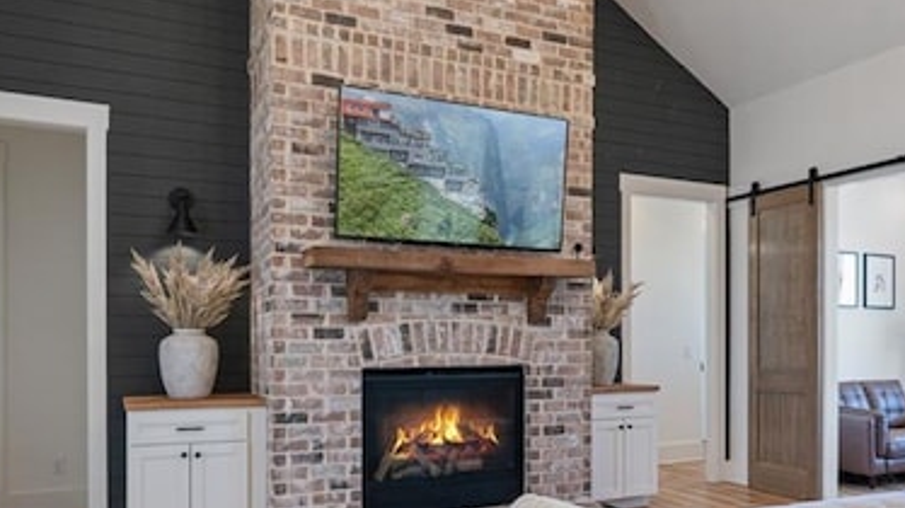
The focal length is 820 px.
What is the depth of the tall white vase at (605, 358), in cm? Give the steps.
Opposite edges: (604, 330), (607, 386)
Actual size ≈ 38.8 cm
Apparent size = √((607 - 604)² + (386 - 330)²) = 56 px
Distance from the camera = focal length × actual size / apparent size = 820 × 38.8 / 56 = 568.1 cm
